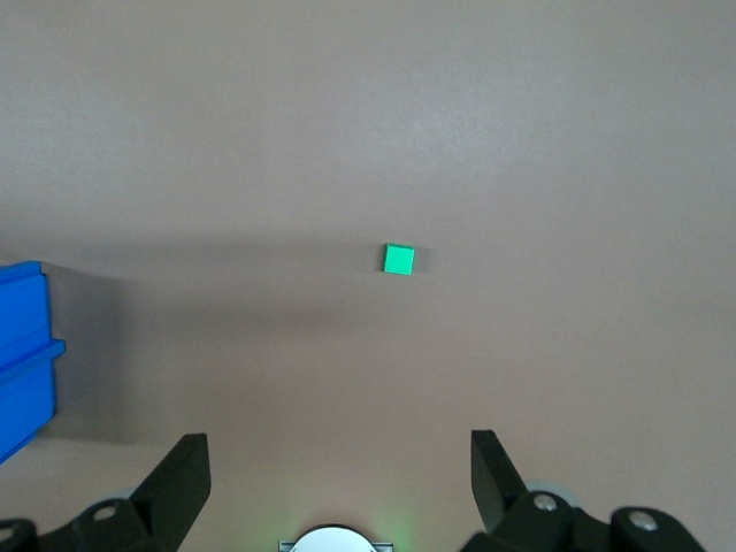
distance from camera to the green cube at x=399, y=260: 23.0 in.
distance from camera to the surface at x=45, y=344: 24.8 in.
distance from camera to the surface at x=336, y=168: 23.3 in.
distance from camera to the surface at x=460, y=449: 26.9 in.
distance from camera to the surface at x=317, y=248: 24.2 in.
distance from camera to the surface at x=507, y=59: 22.0 in.
